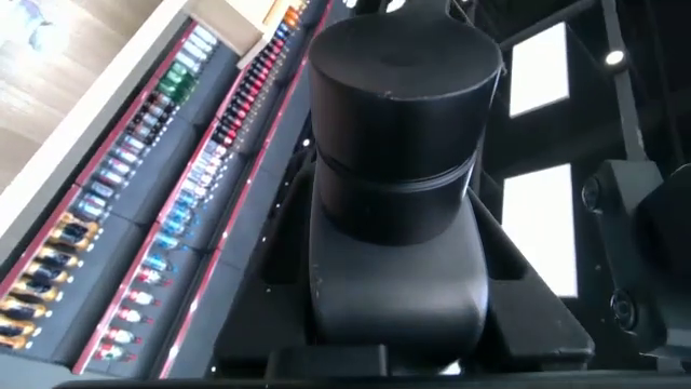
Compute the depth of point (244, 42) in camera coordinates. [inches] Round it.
36 inches
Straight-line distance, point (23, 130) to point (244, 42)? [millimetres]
528 millimetres
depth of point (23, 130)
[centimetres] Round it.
54 centimetres
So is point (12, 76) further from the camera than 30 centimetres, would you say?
Yes
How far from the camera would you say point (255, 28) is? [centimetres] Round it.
87 centimetres
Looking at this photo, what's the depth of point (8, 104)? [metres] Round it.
0.53 metres
